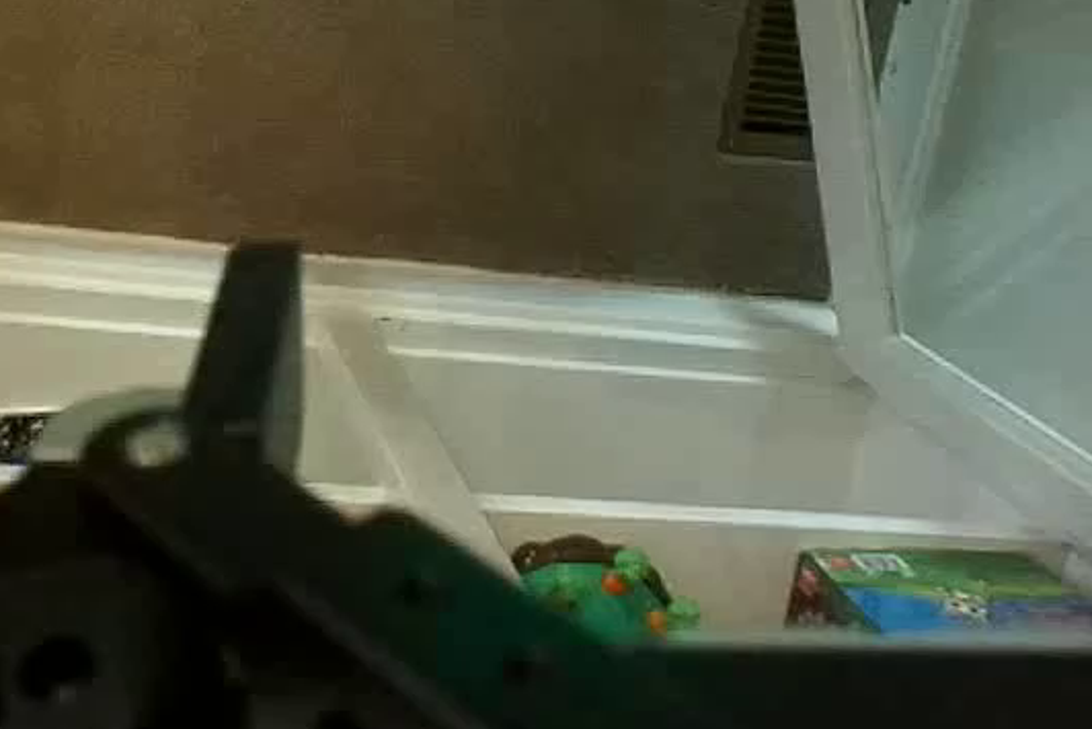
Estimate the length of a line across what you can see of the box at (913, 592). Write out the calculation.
Real span ≈ 20.7 cm
Endpoints: (792, 588), (1087, 599)
Span in pixels = √((1087 - 792)² + (599 - 588)²) = 295 px
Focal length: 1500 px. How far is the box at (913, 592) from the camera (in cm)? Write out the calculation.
Depth = focal length × real span / span in pixels = 1500 × 20.7 / 295 = 105.3 cm
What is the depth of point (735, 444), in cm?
140.8
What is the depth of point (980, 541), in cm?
114.7
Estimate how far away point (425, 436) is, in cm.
108.4
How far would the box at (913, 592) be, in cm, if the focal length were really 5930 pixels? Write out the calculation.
Depth = focal length × real span / span in pixels = 5930 × 20.7 / 295 = 416.1 cm
